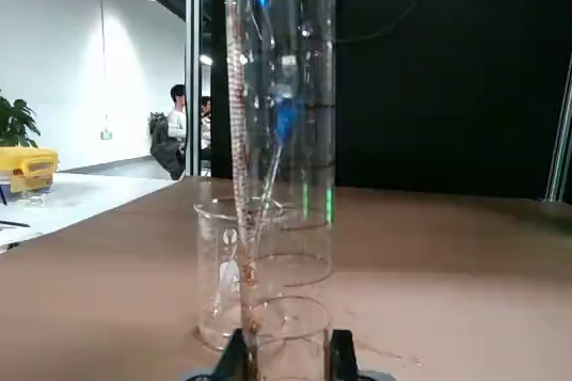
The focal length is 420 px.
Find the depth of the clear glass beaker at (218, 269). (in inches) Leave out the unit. 13.5
